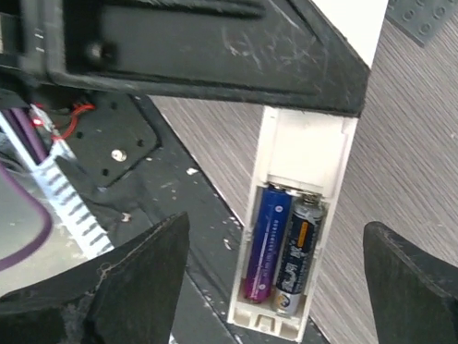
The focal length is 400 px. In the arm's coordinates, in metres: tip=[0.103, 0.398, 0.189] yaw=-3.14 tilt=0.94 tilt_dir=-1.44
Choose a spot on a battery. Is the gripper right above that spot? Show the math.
Battery: pixel (272, 214)
Going straight down, the gripper lands at: (273, 227)
Offset right in the image ≈ 0.003 m
Offset up in the image ≈ 0.005 m
Image right, in the arm's axes = (cos(yaw), sin(yaw)) = (cos(-3.14), sin(-3.14)) = (-1.000, -0.002)
Image up, in the arm's axes = (-sin(yaw), cos(yaw)) = (0.002, -1.000)
Move = offset right · image right + offset up · image up = 0.003 · (-1.000, -0.002) + 0.005 · (0.002, -1.000) = (-0.003, -0.005) m
Target = tip + move = (0.103, 0.398) + (-0.003, -0.005) = (0.100, 0.393) m
Length of the move = √((-0.003)² + (-0.005)²) = 0.006 m
Lined up (within 0.02 m)? 0.006 < 0.02, so yes
